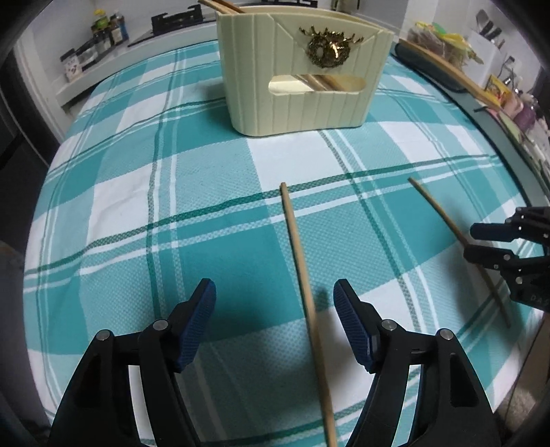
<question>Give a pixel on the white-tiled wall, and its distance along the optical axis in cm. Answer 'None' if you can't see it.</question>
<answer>None</answer>
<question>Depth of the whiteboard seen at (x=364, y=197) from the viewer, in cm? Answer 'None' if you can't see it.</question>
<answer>None</answer>
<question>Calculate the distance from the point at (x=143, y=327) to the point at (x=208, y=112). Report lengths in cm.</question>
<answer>23.4 centimetres</answer>
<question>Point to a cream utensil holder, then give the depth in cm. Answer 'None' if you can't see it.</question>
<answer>(x=303, y=69), 13.8 centimetres</answer>
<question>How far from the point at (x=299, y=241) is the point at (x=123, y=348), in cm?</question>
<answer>12.7 centimetres</answer>
